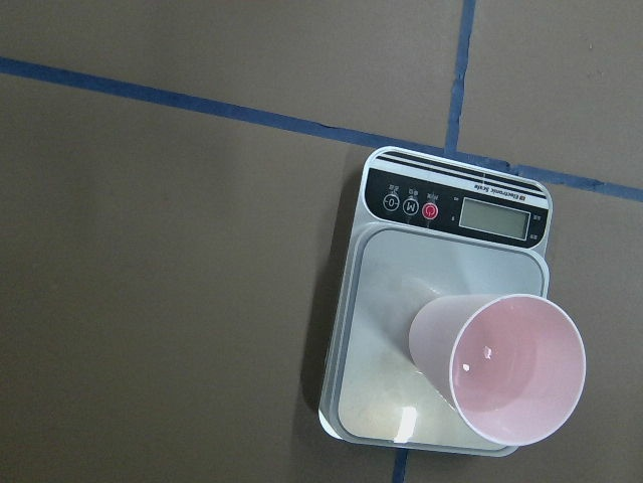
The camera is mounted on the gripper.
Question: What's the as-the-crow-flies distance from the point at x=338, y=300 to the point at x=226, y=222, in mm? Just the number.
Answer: 96

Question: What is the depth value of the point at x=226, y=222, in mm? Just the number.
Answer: 329

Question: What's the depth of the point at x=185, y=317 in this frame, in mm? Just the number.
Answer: 325

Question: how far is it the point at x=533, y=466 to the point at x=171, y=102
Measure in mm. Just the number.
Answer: 390

